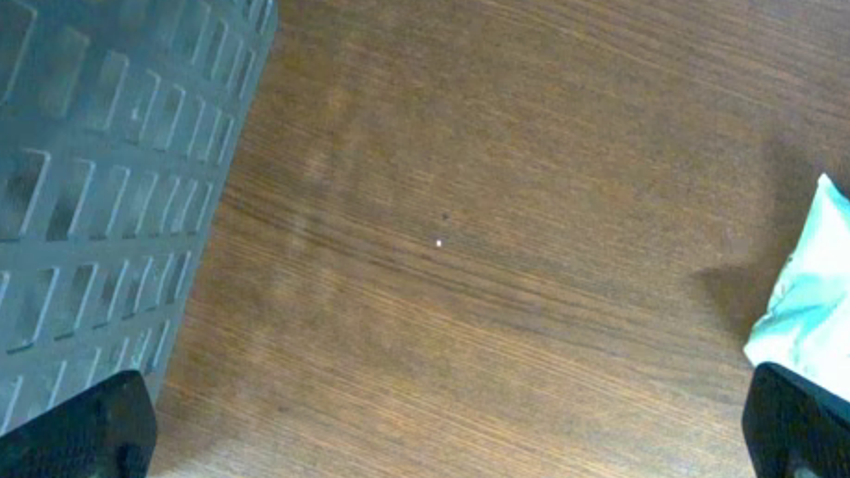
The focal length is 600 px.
The lateral correction needed for the small teal-and-white Kleenex tissue pack near (836, 328) is to the right.
Counting only the direction the gripper points, the small teal-and-white Kleenex tissue pack near (836, 328) is ahead of the jaw tips by 0.171 meters.
